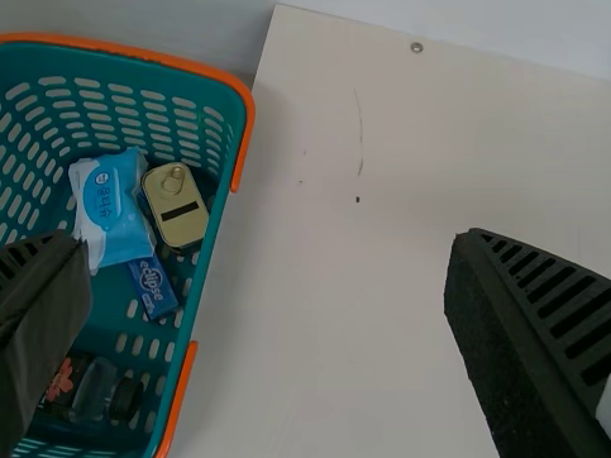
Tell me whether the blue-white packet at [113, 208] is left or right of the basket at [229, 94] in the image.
left
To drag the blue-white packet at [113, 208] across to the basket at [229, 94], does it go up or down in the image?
up
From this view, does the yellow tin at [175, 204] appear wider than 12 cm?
no
